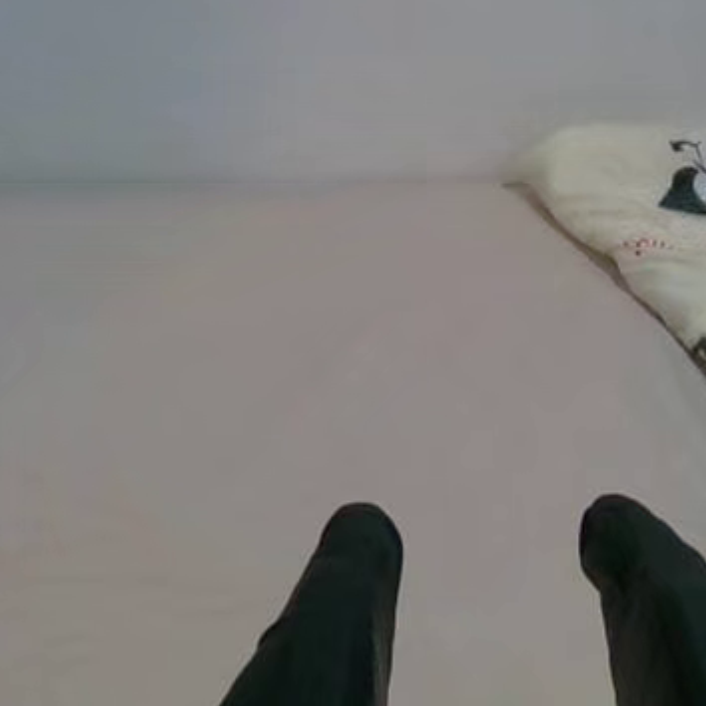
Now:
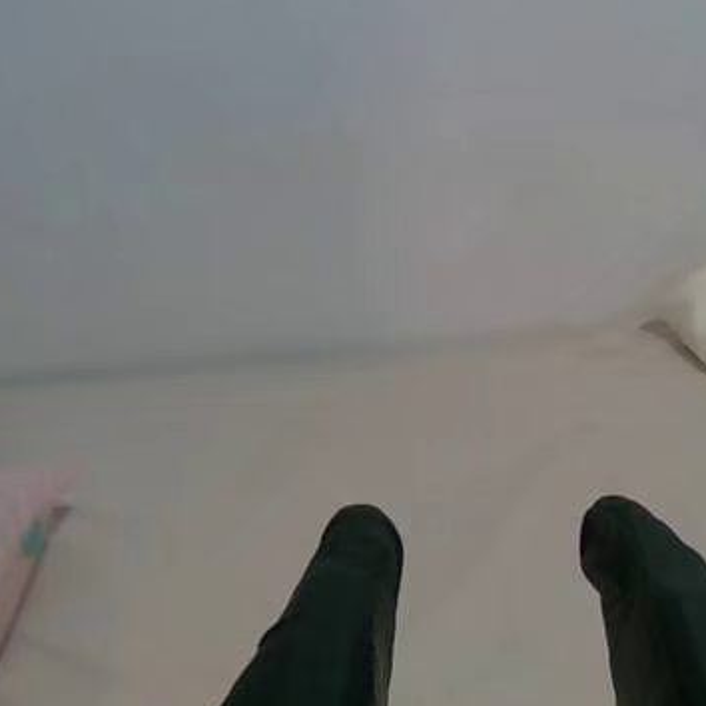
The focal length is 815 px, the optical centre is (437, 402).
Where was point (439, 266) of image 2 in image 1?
[298, 97]
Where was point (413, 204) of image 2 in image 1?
[271, 25]
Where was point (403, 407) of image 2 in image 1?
[253, 241]
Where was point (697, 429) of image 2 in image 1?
[539, 282]
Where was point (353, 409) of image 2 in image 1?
[200, 239]
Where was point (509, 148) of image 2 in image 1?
out of view
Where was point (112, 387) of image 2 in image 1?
out of view
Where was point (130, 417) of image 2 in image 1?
out of view
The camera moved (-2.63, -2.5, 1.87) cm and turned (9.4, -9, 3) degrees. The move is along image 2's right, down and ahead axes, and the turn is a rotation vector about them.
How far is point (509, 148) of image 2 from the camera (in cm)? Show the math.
Same point in image 1: out of view, so can't triangulate
Depth ≈ 92.1 cm
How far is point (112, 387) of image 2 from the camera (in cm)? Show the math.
Same point in image 1: out of view, so can't triangulate
Depth ≈ 89.8 cm
